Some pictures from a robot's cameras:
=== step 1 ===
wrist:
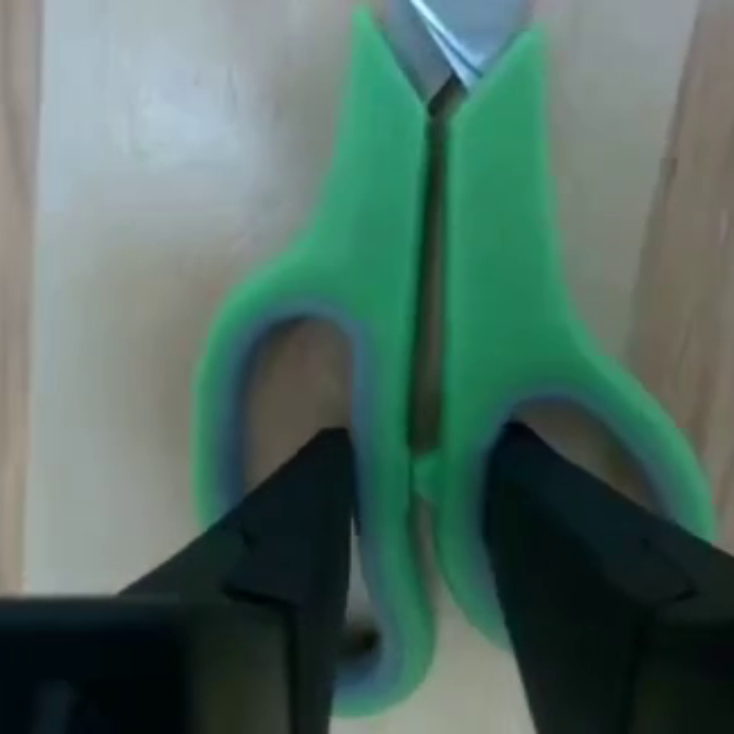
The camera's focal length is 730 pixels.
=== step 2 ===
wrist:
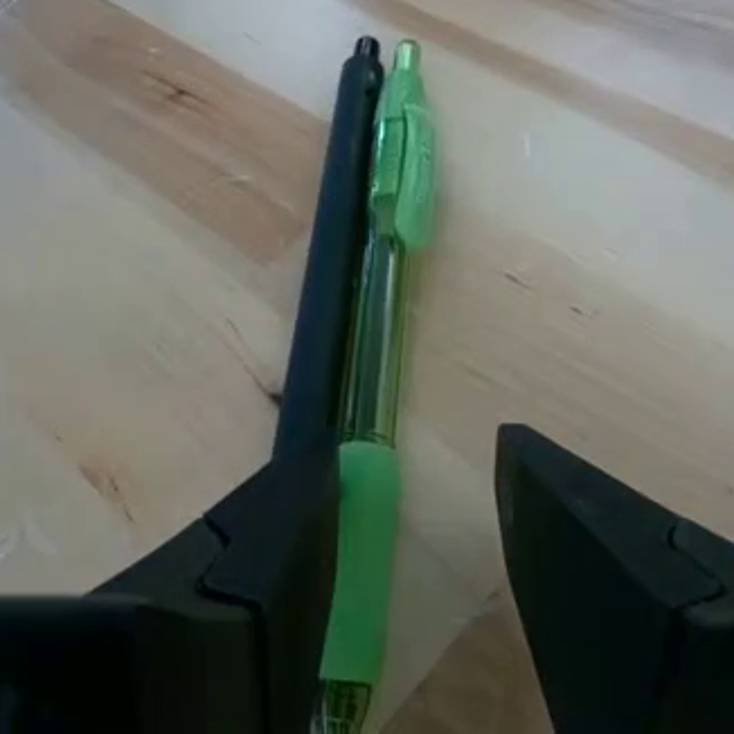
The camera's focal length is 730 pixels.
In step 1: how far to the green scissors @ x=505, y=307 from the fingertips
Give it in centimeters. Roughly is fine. 3cm
